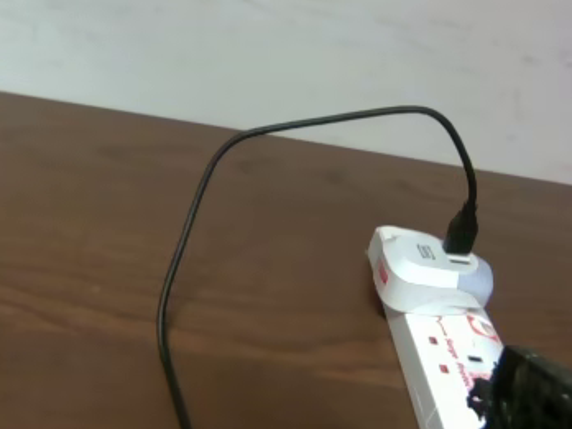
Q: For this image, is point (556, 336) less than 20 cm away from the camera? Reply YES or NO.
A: NO
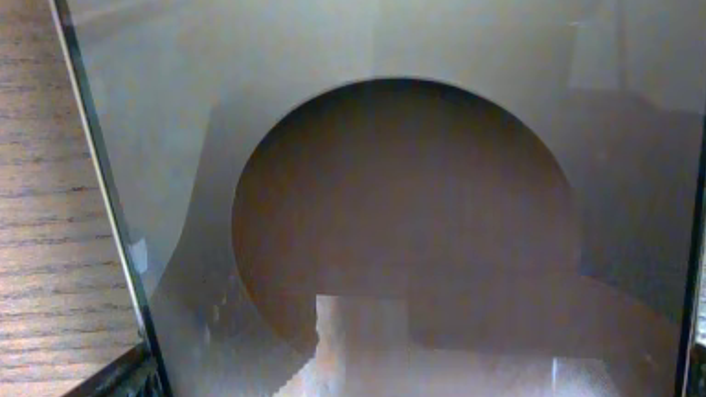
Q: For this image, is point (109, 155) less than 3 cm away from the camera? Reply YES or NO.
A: NO
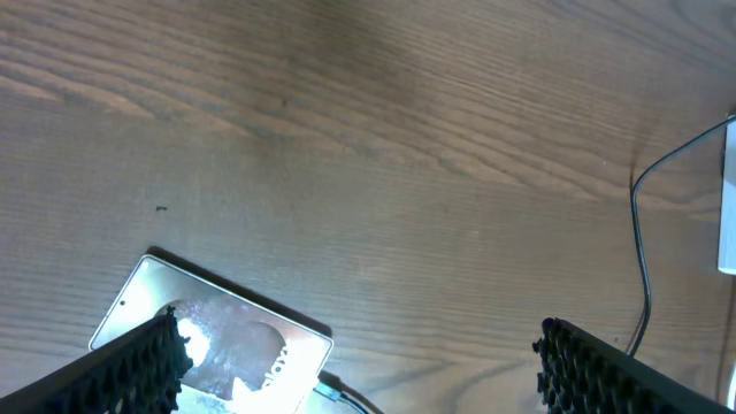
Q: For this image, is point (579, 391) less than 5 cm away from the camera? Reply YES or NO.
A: NO
